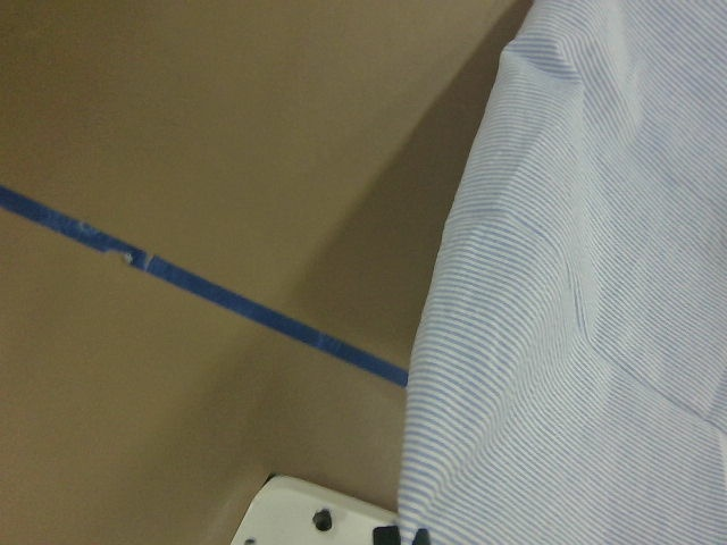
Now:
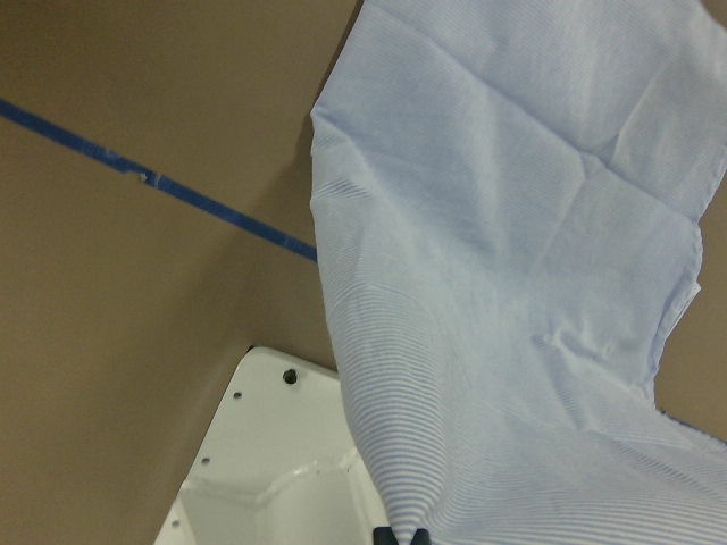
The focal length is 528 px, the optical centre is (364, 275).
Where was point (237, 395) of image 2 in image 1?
[250, 542]
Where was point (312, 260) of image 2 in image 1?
[354, 364]
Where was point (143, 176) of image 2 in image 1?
[129, 257]
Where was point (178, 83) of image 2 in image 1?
[178, 133]
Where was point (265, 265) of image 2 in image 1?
[290, 370]
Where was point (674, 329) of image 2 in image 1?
out of view
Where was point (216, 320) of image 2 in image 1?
[224, 445]
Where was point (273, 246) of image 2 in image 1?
[301, 346]
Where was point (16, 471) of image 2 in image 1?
out of view
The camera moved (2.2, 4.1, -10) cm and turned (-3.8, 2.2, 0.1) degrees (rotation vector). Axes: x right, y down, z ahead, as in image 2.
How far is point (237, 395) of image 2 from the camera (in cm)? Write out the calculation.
Same point in image 1: (250, 542)
Lens distortion: small
Corrected for the turn = (250, 542) rotated by (3.8, -2.2, -0.1) degrees = (233, 502)
Shift in y = 502 − 395 = 107 px
Pixels from centre = 502 − 275 = 227 px
Depth = (focal length × move down − pixels from centre × move ahead) / shift = (528 × 4.1 − 227 × (-10)) / 107 = (2164.8 − (-2270)) / 107 = 4434.8 / 107 = 41.4 cm
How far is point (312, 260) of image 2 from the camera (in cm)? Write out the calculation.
Same point in image 1: (354, 364)
Lens distortion: small
Corrected for the turn = (354, 364) rotated by (3.8, -2.2, -0.1) degrees = (334, 328)
Shift in y = 328 − 260 = 68 px
Pixels from centre = 328 − 275 = 53 px
Depth = (focal length × move down − pixels from centre × move ahead) / shift = (528 × 4.1 − 53 × (-10)) / 68 = (2164.8 − (-530)) / 68 = 2694.8 / 68 = 39.6 cm
